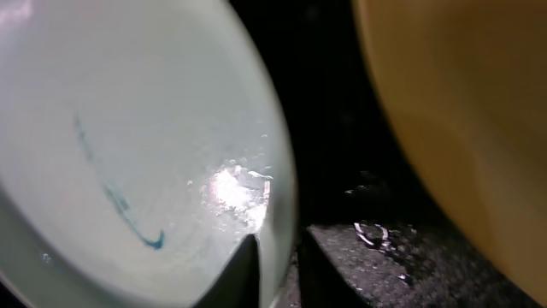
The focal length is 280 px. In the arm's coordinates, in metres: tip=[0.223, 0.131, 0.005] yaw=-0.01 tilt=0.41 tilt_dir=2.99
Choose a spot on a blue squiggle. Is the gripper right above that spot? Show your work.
Blue squiggle: pixel (116, 198)
Going straight down, the gripper lands at: (276, 244)
Gap right in the image ≈ -0.073 m
Gap up in the image ≈ 0.004 m
Image right, in the arm's axes = (cos(yaw), sin(yaw)) = (cos(-0.01), sin(-0.01)) = (1.000, -0.010)
Image up, in the arm's axes = (-sin(yaw), cos(yaw)) = (0.010, 1.000)
Move = gap right × image right + gap up × image up = -0.073 × (1.000, -0.010) + 0.004 × (0.010, 1.000) = (-0.073, 0.005) m
Goal = tip + move = (0.223, 0.131) + (-0.073, 0.005) = (0.150, 0.136) m
Distance to move = √((-0.073)² + 0.005²) = 0.073 m
Lined up (within 0.02 m)? 0.073 ≥ 0.02, so no
